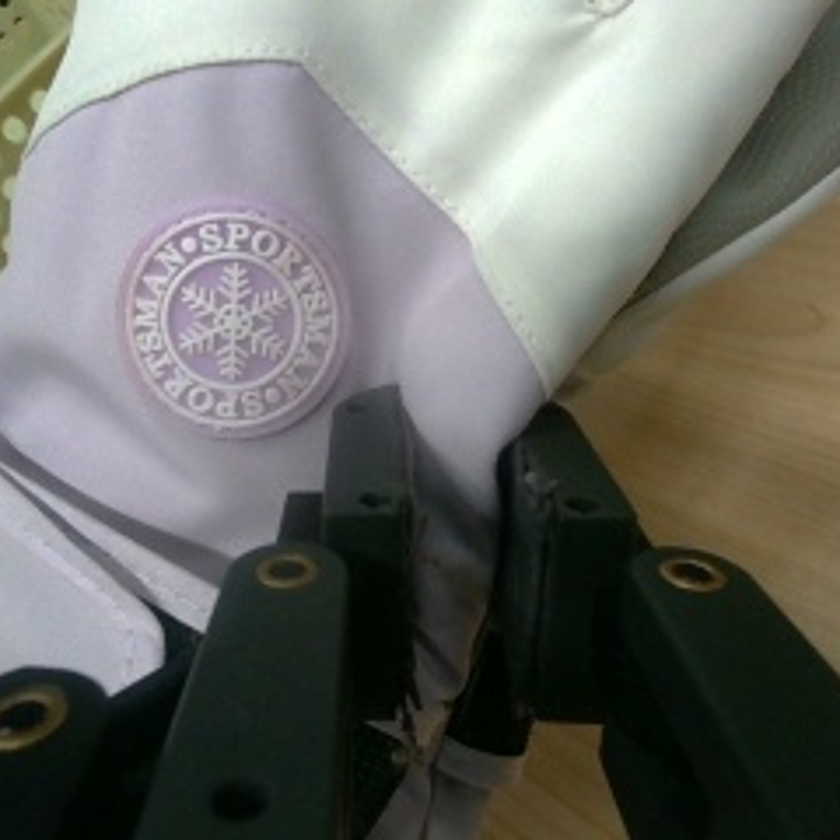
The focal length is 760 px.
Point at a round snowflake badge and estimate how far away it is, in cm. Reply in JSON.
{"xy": [232, 320], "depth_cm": 9.1}
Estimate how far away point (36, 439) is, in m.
0.099
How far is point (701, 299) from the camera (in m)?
0.229
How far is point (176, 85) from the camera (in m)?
0.088
